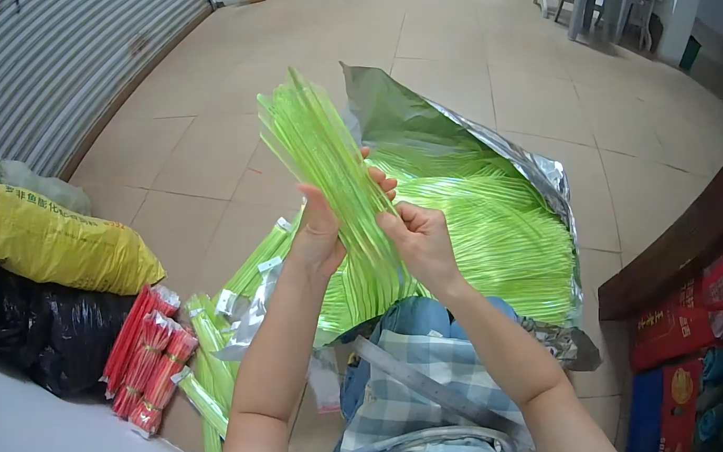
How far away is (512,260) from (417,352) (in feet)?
1.621

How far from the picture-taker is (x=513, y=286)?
0.798 meters

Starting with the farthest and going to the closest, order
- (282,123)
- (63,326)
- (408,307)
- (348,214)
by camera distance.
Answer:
(63,326) > (408,307) > (348,214) > (282,123)

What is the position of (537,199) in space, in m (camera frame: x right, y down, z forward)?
(0.520, -0.070, 0.848)

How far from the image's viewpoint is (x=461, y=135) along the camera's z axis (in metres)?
1.079

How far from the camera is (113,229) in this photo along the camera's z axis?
0.869 metres

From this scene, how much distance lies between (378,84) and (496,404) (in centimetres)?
98.4

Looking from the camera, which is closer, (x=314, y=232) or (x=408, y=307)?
(x=314, y=232)

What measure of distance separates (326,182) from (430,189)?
26.81 inches

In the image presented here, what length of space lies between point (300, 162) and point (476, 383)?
393mm

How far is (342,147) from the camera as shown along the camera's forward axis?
315mm

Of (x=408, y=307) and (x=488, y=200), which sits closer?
(x=408, y=307)

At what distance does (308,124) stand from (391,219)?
0.403ft

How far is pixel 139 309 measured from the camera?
86.5cm

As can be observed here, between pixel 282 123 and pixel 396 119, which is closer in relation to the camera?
pixel 282 123

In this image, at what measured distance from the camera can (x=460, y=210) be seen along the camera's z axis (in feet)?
2.900

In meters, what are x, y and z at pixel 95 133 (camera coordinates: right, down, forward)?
(-1.900, -0.636, 1.660)

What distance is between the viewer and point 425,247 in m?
0.306

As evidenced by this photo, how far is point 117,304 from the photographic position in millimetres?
894

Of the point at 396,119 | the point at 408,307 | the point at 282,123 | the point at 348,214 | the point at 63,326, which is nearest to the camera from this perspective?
the point at 282,123

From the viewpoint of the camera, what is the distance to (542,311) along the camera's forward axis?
2.478ft

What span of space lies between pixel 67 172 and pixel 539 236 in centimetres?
257.0

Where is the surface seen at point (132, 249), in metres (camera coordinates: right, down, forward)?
(-0.832, 0.098, 0.966)
